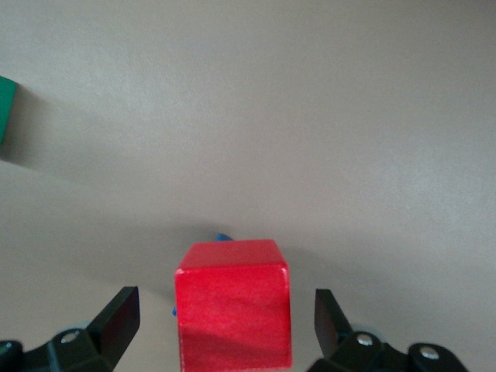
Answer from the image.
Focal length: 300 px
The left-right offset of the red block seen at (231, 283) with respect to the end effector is 2 millimetres to the right.
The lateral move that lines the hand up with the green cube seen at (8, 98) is 163 millimetres to the left.
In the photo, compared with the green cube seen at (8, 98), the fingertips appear lower.
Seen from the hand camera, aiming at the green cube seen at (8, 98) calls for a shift up.
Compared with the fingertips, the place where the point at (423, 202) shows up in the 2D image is higher.
